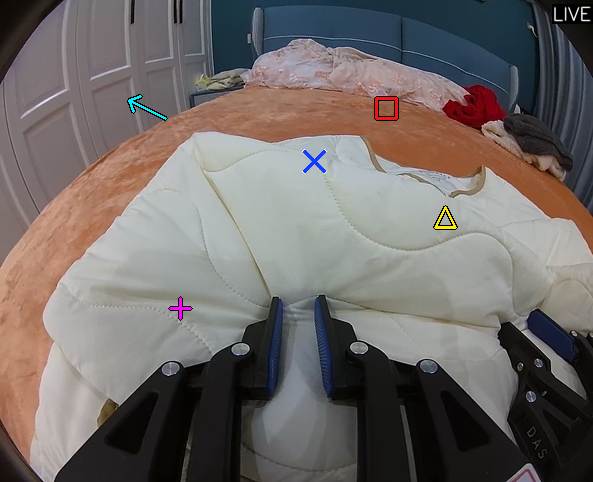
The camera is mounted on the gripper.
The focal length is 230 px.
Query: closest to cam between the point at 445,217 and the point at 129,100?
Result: point at 445,217
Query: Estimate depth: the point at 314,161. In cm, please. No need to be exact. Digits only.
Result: 12
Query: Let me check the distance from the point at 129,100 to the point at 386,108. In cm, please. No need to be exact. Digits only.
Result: 124
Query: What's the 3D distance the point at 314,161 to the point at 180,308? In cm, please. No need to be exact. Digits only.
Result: 10
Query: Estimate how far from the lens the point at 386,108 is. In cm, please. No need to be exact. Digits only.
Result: 60
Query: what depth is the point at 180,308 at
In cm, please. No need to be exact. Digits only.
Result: 9
